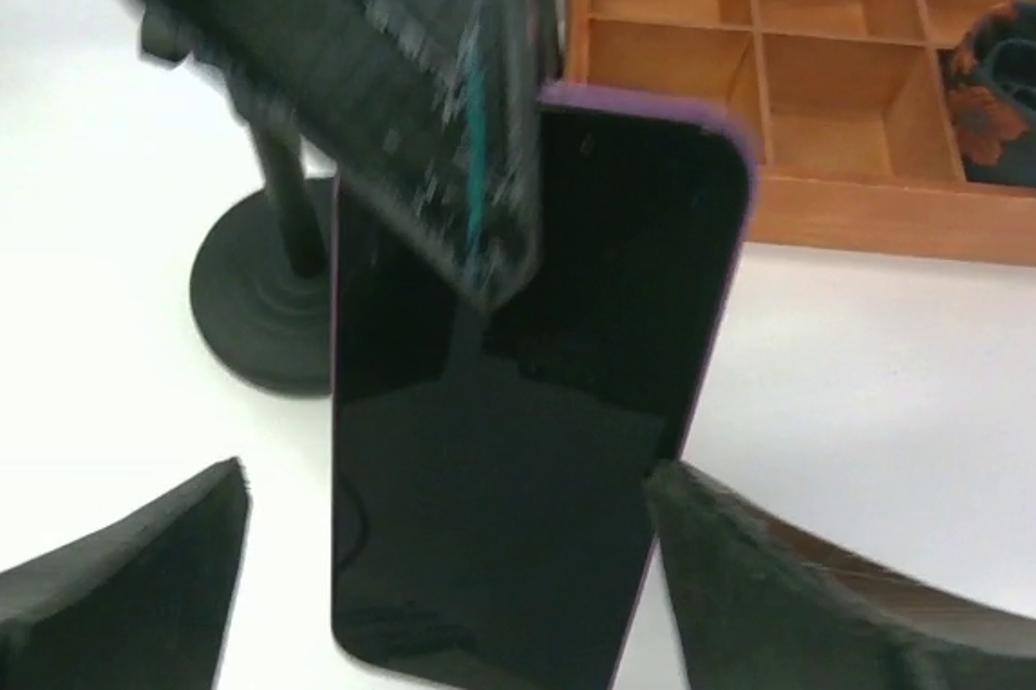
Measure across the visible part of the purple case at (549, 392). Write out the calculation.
Real span ≈ 6.9 cm
Edge pixels: (339, 338), (687, 429)
Apparent span = √((687 - 339)² + (429 - 338)²) = 360 px
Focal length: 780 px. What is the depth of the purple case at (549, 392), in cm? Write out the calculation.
Depth = focal length × real span / apparent span = 780 × 6.9 / 360 = 14.9 cm
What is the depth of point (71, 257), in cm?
37.1
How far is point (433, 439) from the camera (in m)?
0.16
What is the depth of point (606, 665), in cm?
17.9
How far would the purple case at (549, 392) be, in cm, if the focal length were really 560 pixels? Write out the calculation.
Depth = focal length × real span / apparent span = 560 × 6.9 / 360 = 10.7 cm
